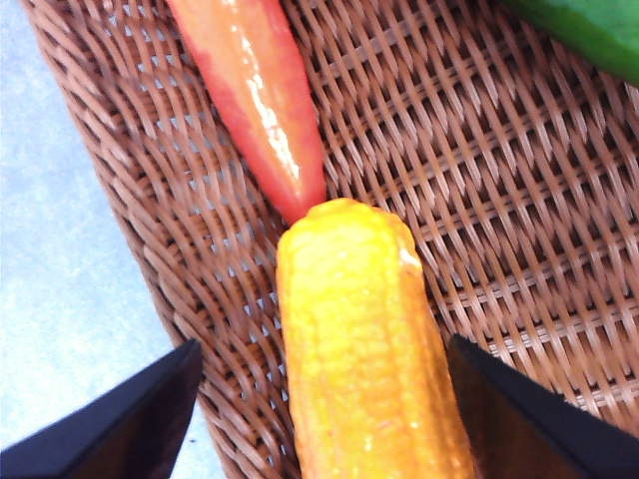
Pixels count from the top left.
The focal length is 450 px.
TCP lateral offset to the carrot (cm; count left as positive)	+2.1
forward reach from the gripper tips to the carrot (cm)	3.6
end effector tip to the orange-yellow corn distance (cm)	1.3
